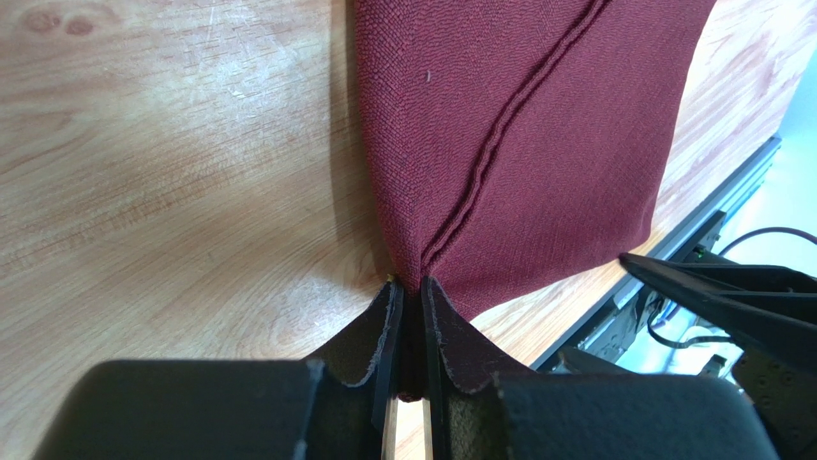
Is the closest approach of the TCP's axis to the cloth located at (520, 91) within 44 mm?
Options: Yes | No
No
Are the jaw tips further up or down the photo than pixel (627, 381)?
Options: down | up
up
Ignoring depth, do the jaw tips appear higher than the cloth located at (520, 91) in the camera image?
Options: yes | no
no
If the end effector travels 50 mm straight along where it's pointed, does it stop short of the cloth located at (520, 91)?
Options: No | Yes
Yes
